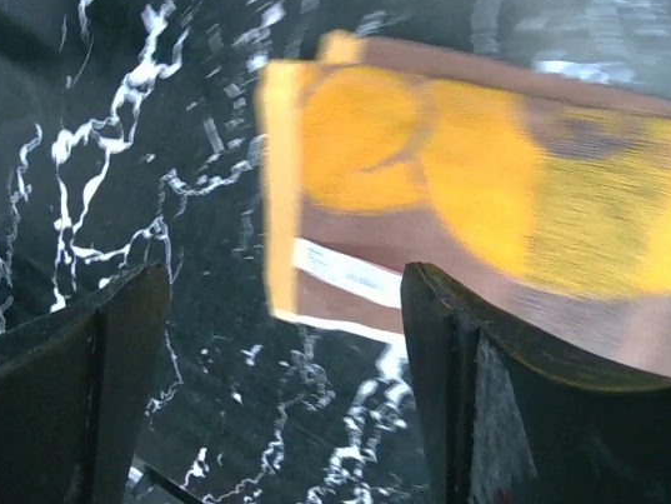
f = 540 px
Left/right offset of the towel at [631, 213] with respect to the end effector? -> 0.131 m to the right
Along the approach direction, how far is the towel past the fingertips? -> Approximately 0.047 m
